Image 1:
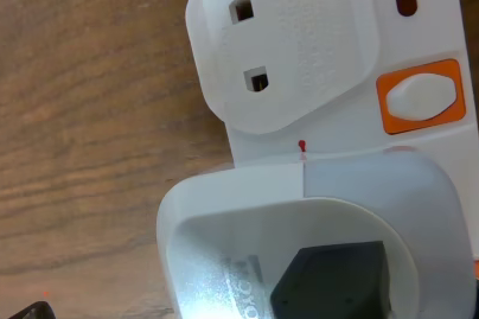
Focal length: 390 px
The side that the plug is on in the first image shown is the right.
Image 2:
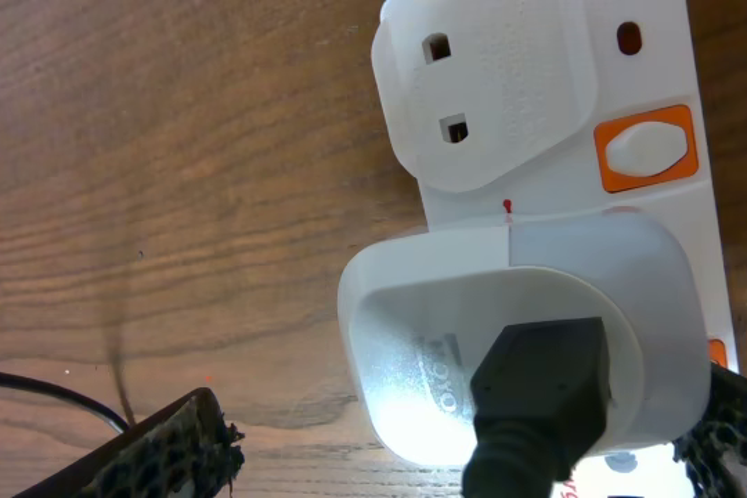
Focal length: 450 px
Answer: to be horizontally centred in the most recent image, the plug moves left.
